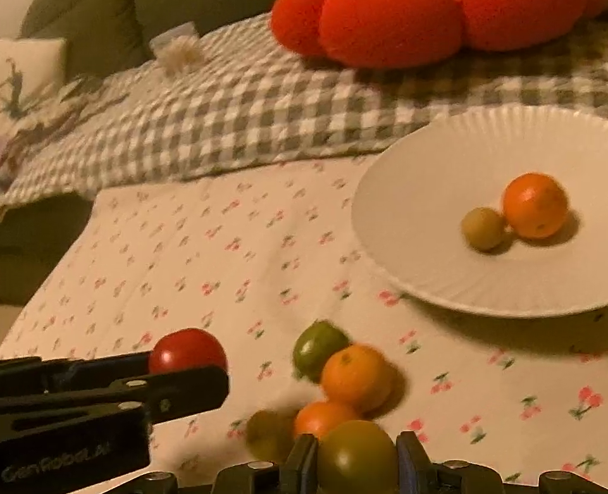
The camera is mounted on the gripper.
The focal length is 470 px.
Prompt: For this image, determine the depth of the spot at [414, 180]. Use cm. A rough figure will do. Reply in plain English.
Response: 32 centimetres from the camera.

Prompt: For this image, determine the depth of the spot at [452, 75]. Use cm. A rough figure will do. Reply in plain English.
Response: 39 centimetres from the camera.

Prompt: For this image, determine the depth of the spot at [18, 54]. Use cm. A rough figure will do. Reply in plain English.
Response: 114 centimetres from the camera.

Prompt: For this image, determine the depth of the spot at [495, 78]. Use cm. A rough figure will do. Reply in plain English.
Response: 37 centimetres from the camera.

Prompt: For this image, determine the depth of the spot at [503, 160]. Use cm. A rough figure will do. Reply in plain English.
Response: 32 centimetres from the camera.

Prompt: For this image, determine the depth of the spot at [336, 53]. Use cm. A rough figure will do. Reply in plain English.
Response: 40 centimetres from the camera.

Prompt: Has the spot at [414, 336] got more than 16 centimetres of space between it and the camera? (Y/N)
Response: Y

